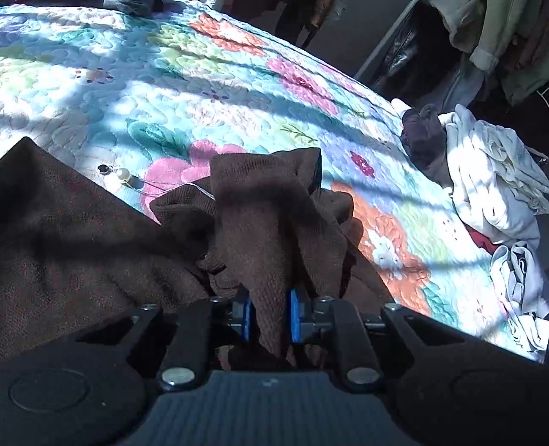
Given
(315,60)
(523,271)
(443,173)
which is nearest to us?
(523,271)

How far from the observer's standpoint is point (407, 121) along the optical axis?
638mm

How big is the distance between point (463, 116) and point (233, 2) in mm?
759

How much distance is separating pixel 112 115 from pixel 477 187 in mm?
593

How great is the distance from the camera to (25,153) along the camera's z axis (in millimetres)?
153

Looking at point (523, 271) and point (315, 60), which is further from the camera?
point (315, 60)

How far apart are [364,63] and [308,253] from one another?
1209mm

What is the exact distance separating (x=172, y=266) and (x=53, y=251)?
0.069m

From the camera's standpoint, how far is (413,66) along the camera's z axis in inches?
40.48

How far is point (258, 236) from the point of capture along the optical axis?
0.160m

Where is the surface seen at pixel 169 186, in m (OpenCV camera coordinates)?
(-0.081, -0.028, 0.234)

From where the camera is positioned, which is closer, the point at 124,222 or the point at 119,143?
the point at 124,222

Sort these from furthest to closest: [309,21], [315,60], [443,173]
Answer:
1. [309,21]
2. [315,60]
3. [443,173]

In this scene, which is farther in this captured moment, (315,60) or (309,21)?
(309,21)

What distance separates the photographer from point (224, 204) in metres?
0.164

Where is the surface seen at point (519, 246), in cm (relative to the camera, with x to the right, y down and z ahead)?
(43.9, 4.6, 43.7)

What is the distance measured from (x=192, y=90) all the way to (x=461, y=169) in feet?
1.698

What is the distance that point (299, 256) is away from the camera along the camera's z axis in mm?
170

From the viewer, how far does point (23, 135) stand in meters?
0.180

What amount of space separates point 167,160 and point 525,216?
2.150 feet

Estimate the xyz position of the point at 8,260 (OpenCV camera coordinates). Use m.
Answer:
(-0.136, 0.021, 0.118)

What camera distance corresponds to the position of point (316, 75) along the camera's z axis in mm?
624

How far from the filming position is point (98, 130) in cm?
22.8
